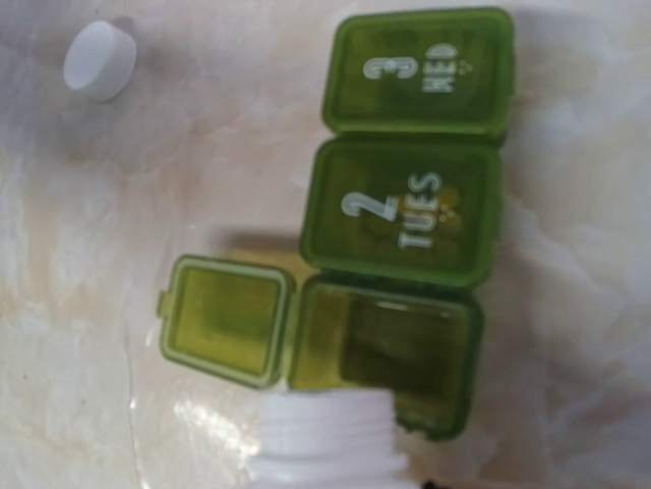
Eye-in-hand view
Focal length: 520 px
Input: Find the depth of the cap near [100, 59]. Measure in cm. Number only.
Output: 17.4
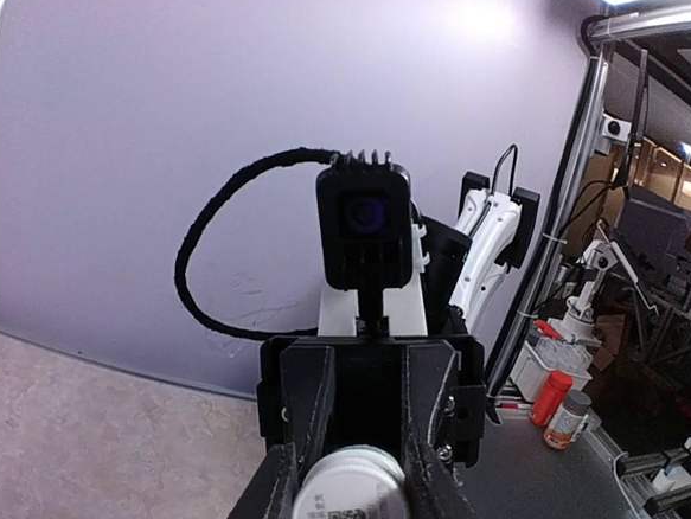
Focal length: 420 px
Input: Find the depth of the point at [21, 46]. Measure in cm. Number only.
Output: 47.4
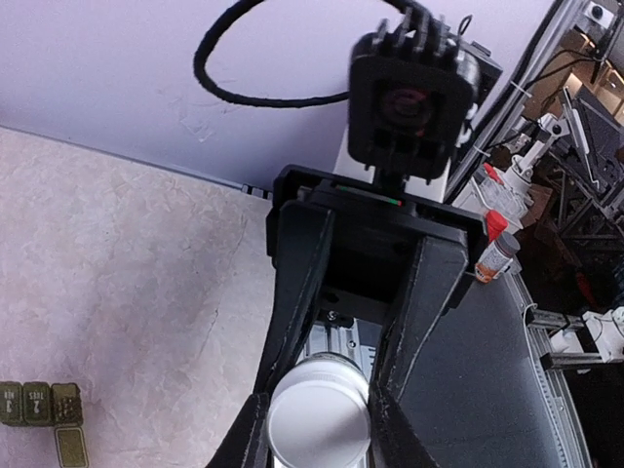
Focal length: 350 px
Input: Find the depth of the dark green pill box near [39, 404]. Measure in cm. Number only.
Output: 21.4
